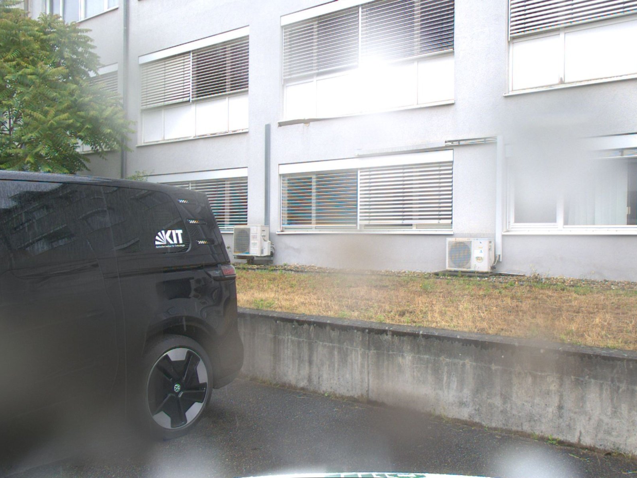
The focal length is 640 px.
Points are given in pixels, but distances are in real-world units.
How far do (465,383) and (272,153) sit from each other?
9.79m

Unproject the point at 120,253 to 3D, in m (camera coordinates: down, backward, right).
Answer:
(0.10, -4.78, -1.45)

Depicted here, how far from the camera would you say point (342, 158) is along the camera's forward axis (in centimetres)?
1293

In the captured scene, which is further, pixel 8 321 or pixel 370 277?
pixel 370 277

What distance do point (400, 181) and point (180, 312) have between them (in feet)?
25.6

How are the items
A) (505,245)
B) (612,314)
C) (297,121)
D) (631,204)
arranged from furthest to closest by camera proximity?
1. (297,121)
2. (505,245)
3. (631,204)
4. (612,314)

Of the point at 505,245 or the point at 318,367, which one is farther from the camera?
the point at 505,245

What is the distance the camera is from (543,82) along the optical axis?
10392 mm

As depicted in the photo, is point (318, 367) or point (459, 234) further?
point (459, 234)

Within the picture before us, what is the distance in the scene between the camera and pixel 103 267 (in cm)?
438

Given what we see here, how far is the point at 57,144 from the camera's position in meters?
13.4

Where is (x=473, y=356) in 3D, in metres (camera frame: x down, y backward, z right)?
(0.89, -5.07, 1.23)

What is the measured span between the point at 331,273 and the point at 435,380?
6578mm

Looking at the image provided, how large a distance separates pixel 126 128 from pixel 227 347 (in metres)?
10.0

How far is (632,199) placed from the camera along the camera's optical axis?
9.69m

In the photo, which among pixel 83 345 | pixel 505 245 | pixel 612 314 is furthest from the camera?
pixel 505 245

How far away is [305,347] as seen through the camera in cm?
622

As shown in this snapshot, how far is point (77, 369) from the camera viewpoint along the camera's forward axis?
413 cm

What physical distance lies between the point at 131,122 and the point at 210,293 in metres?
10.3

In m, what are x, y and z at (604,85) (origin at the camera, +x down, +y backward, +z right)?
(-2.23, -9.60, 4.34)

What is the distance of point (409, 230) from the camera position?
39.5ft

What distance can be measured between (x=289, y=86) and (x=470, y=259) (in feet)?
19.2

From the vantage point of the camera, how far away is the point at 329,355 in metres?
6.04
